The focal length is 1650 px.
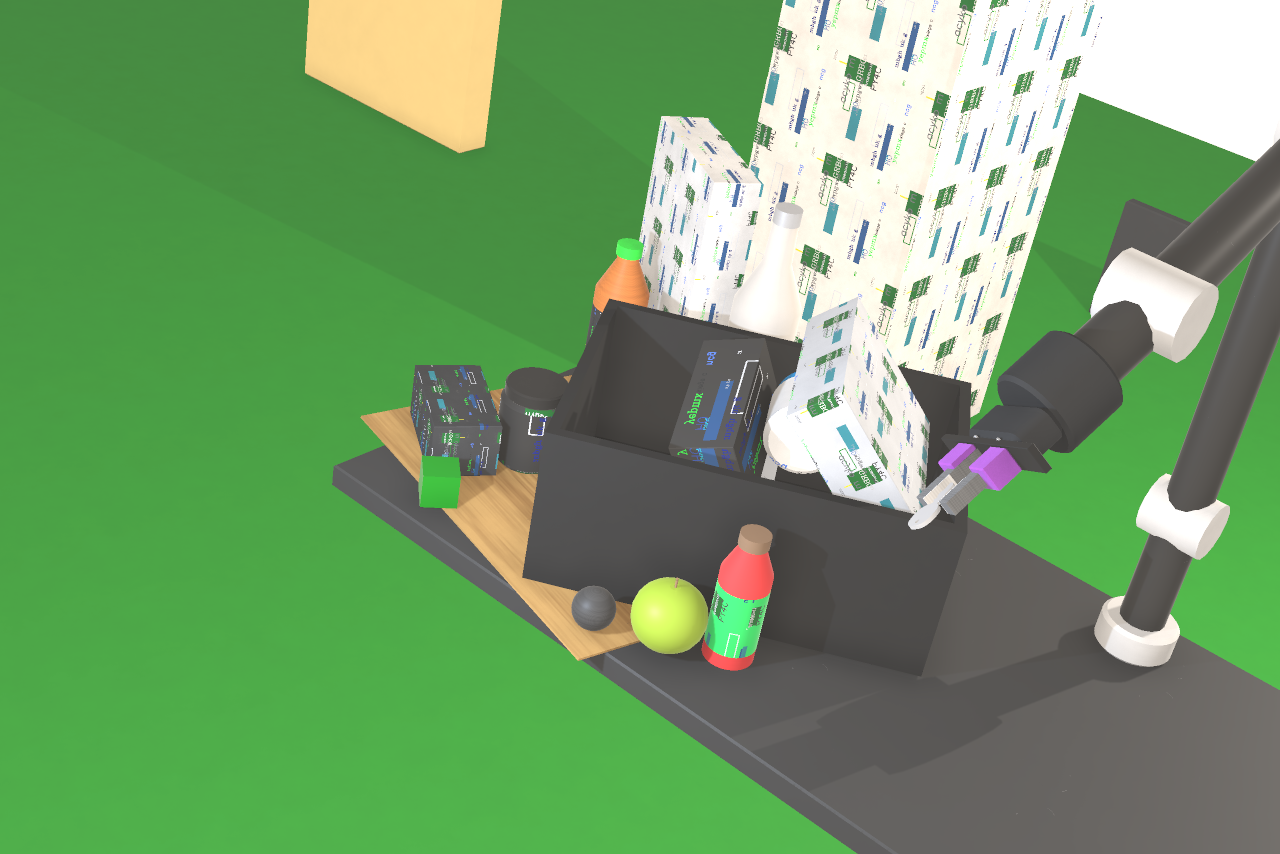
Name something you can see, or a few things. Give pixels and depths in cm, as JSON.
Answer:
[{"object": "bottle", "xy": [740, 601], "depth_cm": 152.2}, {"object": "ball", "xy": [593, 608], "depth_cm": 155.0}]

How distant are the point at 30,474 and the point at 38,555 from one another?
25.4 cm

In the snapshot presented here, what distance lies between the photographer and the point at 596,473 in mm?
1555

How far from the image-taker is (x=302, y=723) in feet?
8.622

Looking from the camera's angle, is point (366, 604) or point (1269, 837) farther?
point (366, 604)

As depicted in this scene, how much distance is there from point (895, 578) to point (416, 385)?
585mm

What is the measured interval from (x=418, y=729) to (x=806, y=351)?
1.283 meters

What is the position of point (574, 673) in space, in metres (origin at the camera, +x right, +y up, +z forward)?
(-0.112, -0.423, 2.841)

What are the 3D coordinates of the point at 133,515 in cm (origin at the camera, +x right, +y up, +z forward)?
(-92.4, -16.1, 301.8)

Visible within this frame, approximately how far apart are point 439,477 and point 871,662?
1.547 ft

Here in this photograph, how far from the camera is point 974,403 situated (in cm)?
382.7

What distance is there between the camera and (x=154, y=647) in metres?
2.724

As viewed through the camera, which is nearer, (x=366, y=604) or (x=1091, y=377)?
(x=1091, y=377)

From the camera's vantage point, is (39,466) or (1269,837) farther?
(39,466)

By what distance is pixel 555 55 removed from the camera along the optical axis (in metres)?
5.554

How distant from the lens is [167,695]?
263.2 centimetres

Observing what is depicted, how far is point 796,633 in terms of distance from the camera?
5.254 ft

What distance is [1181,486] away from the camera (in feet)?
5.209
